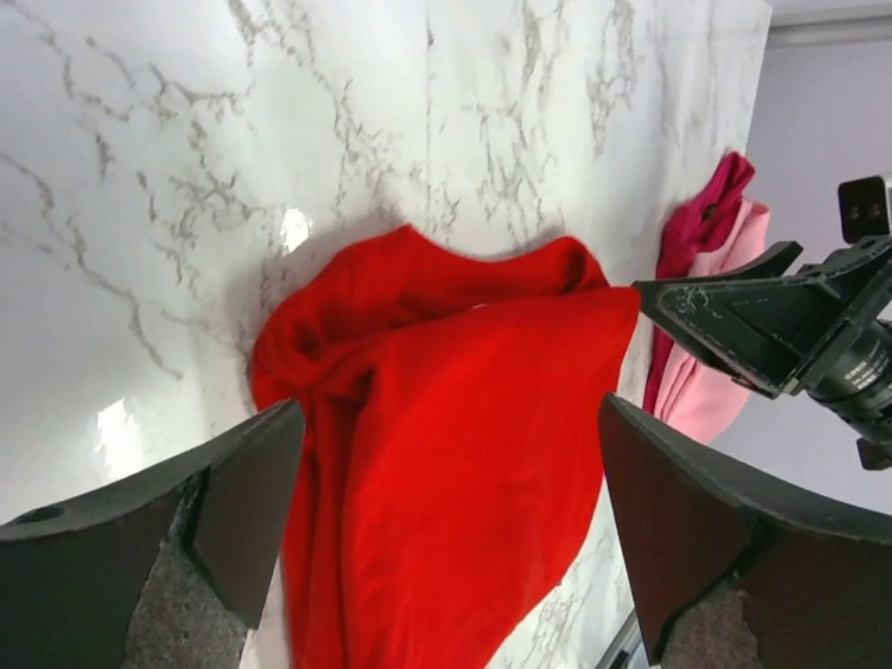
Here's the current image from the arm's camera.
What's the along-axis gap between the gripper tips and the red cloth near (450, 474) (inches)? Number only.
0.8
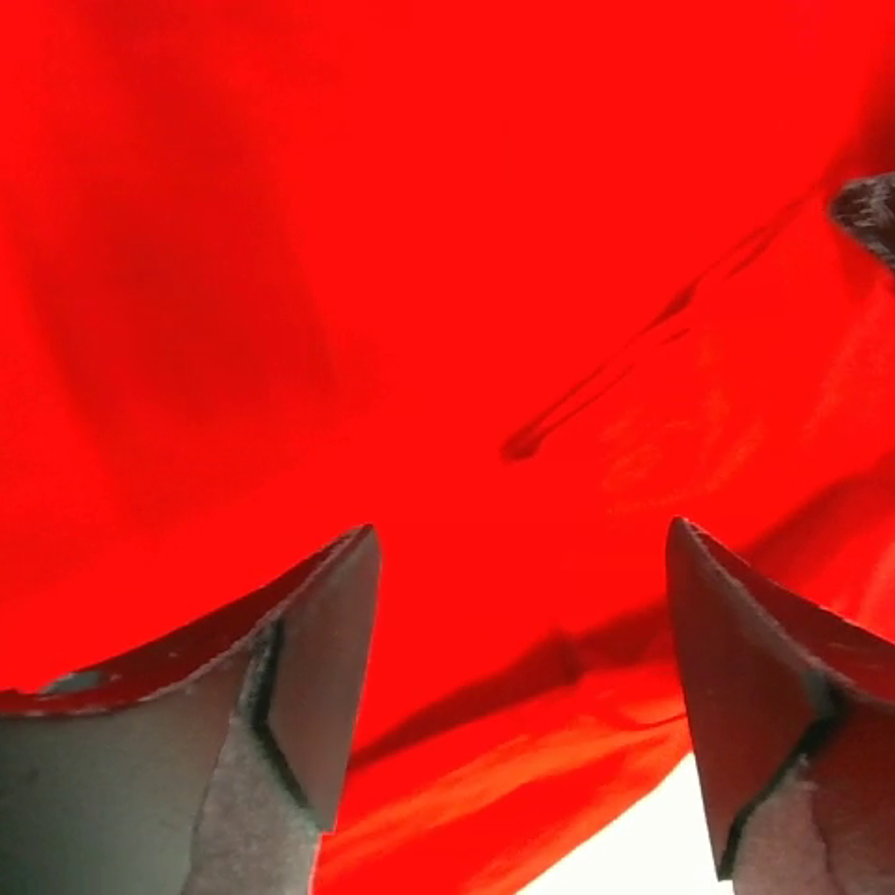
What's the along-axis gap between the gripper tips and the red cloth near (269, 261) (inches)? Number only.
2.0
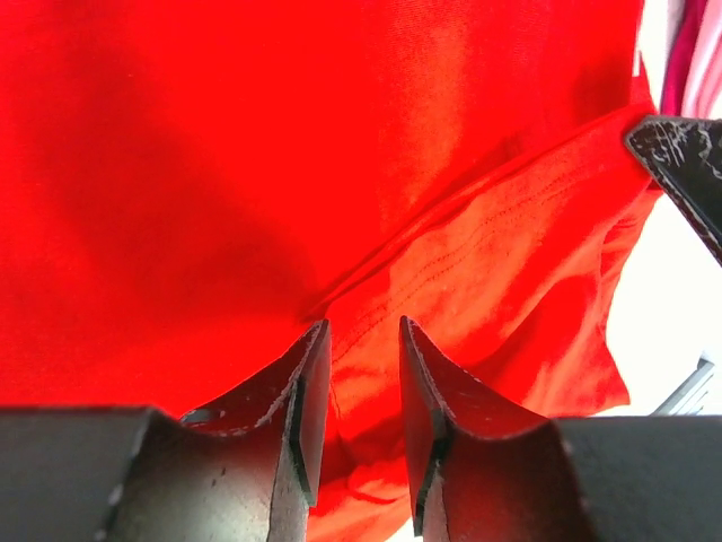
What's the along-axis gap between the gripper tips and the red cloth near (229, 174) (inches)? Number only.
0.7
